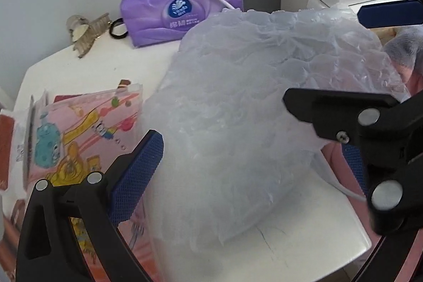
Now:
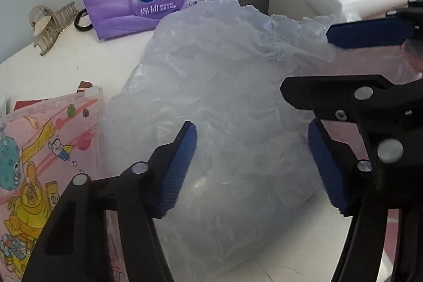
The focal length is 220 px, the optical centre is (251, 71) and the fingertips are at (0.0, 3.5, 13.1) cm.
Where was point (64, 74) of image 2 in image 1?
[102, 74]
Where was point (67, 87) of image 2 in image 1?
[105, 84]
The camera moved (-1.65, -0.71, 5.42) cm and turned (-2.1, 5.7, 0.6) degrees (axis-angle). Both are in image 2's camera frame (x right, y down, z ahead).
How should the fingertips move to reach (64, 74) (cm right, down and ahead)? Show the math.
In image 1: (102, 74)
Lens distortion: too large to triangulate
Estimated depth ~ 20.6 cm
Right of the camera ~ -24.2 cm
Down from the camera ~ 0.3 cm
Offset = (right, down, depth) - fingertips = (-24.2, 0.3, 20.6) - (0.0, 3.5, 13.1) = (-24.2, -3.2, 7.5) cm
Is that point where the fingertips would close? no
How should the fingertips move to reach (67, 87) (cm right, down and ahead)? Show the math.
In image 1: (105, 84)
Lens distortion: too large to triangulate
Estimated depth ~ 19.3 cm
Right of the camera ~ -22.2 cm
Down from the camera ~ 1.8 cm
Offset = (right, down, depth) - fingertips = (-22.2, 1.8, 19.3) - (0.0, 3.5, 13.1) = (-22.2, -1.7, 6.2) cm
Is that point where the fingertips would close? no
